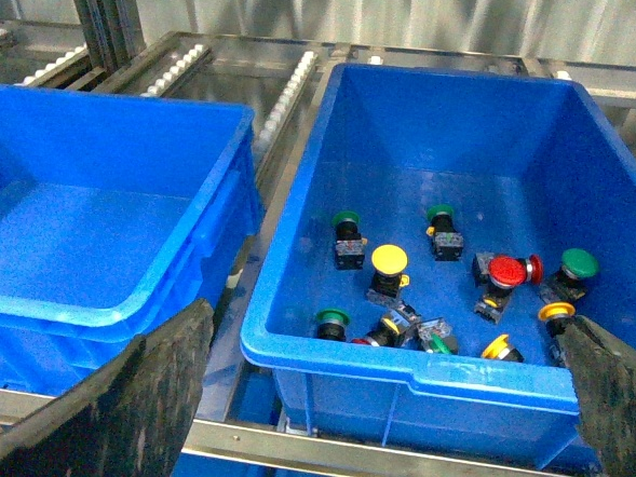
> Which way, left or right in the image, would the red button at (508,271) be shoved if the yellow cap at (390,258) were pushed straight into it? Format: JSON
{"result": "right"}
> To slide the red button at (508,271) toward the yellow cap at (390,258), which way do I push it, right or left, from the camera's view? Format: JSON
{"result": "left"}
